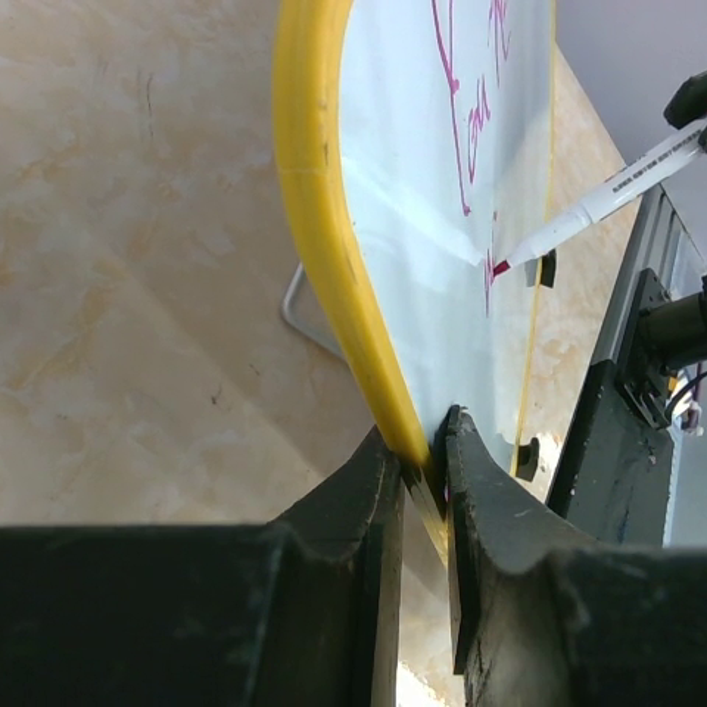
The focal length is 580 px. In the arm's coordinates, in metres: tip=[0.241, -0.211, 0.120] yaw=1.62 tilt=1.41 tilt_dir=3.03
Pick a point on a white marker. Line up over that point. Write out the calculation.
White marker: pixel (639, 180)
Where the gripper would land: (234, 498)
Error right in the picture ~ 0.046 m
Error up in the picture ~ 0.080 m
Picture right, in the arm's axes = (cos(yaw), sin(yaw)) = (cos(1.62), sin(1.62)) = (-0.049, 0.999)
Picture up, in the arm's axes = (-sin(yaw), cos(yaw)) = (-0.999, -0.049)
Move = error right * picture right + error up * picture up = 0.046 * (-0.049, 0.999) + 0.080 * (-0.999, -0.049) = (-0.082, 0.042) m
New position = tip + move = (0.241, -0.211) + (-0.082, 0.042) = (0.159, -0.169) m
Length of the move = sqrt((-0.082)**2 + 0.042**2) = 0.092 m
Already lined up (within 0.02 m)? 0.092 >= 0.02, so no
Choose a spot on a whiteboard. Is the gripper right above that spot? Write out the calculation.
Whiteboard: pixel (447, 80)
Where the gripper would land: (234, 498)
Error right in the picture ~ -0.041 m, after correcting for the viewing angle (in raw pixels, the point is right of the landing spot)
Error up in the picture ~ 0.050 m
Picture right, in the arm's axes = (cos(yaw), sin(yaw)) = (cos(1.62), sin(1.62)) = (-0.049, 0.999)
Picture up, in the arm's axes = (-sin(yaw), cos(yaw)) = (-0.999, -0.049)
Move = error right * picture right + error up * picture up = -0.041 * (-0.049, 0.999) + 0.050 * (-0.999, -0.049) = (-0.048, -0.043) m
New position = tip + move = (0.241, -0.211) + (-0.048, -0.043) = (0.193, -0.254) m
Length of the move = sqrt((-0.048)**2 + (-0.043)**2) = 0.064 m
Lined up (within 0.02 m)? 0.064 >= 0.02, so no
